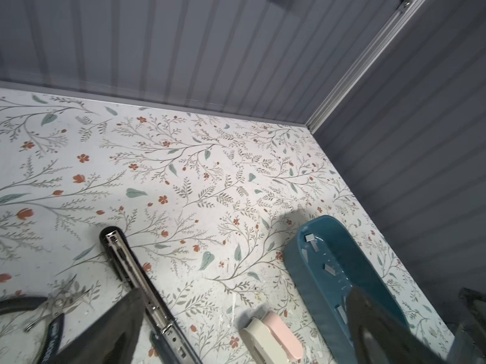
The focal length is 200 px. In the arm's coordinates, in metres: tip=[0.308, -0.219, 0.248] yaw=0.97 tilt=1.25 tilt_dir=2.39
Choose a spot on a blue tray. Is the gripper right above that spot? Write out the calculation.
Blue tray: pixel (346, 259)
Spot straight below the gripper: (164, 352)
Gap right in the picture: about 0.348 m
Gap up in the picture: about 0.161 m
Picture right, in the arm's axes = (cos(yaw), sin(yaw)) = (cos(0.97), sin(0.97)) = (0.565, 0.825)
Picture up, in the arm's axes = (-sin(yaw), cos(yaw)) = (-0.825, 0.565)
Move = gap right * picture right + gap up * picture up = 0.348 * (0.565, 0.825) + 0.161 * (-0.825, 0.565) = (0.064, 0.378) m
Goal = tip + move = (0.308, -0.219) + (0.064, 0.378) = (0.372, 0.159) m
Length of the move = sqrt(0.064^2 + 0.378^2) = 0.383 m
Lined up (within 0.02 m)? 0.383 >= 0.02, so no
